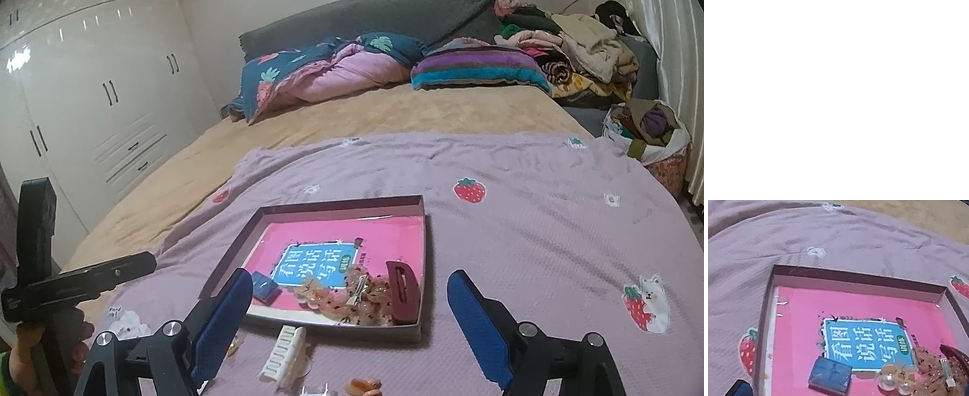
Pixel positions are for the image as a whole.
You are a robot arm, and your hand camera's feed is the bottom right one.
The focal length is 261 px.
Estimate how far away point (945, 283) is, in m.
0.518
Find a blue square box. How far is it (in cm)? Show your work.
Position in the image: (830, 377)
Opposite edges: (811, 370), (850, 383)
Size in the image = sqrt((850 - 811)^2 + (383 - 370)^2) = 41 px
Real size: about 4.5 cm
Depth = focal length * real size / size in the image = 261 * 4.5 / 41 = 28.6 cm
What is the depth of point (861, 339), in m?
0.352
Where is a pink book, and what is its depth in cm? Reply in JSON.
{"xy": [798, 364], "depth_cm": 30.1}
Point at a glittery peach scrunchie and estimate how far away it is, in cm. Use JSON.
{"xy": [936, 377], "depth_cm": 30.8}
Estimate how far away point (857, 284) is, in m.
0.413
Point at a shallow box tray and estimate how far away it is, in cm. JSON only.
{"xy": [858, 279], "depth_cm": 40.9}
